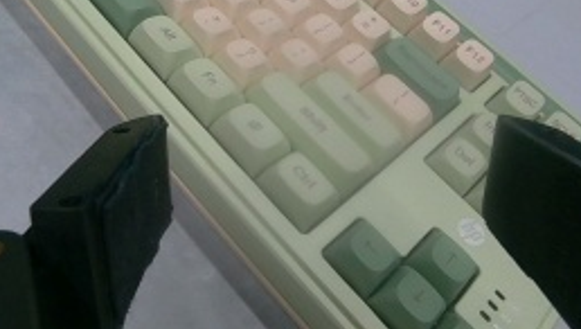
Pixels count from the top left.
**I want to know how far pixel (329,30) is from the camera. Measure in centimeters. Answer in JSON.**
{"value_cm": 19.5}

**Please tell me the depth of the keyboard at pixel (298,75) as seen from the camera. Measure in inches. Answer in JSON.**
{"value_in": 7.1}

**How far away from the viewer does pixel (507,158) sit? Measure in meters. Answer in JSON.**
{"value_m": 0.095}

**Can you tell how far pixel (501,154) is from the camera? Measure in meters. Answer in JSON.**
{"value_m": 0.097}

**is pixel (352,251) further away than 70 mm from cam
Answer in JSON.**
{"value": true}

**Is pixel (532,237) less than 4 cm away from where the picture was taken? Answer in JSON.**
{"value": false}

